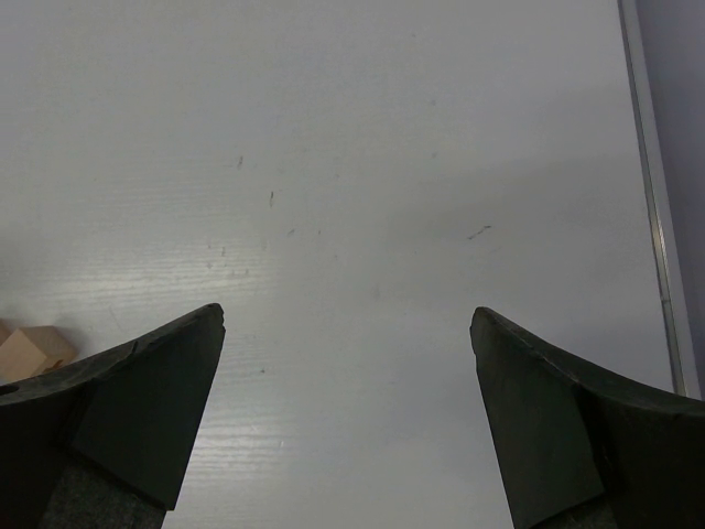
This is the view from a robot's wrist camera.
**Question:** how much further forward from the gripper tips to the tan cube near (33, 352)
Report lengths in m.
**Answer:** That'd be 0.050 metres.

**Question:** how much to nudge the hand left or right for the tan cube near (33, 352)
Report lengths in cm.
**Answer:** 20.8 centimetres to the left, approximately.

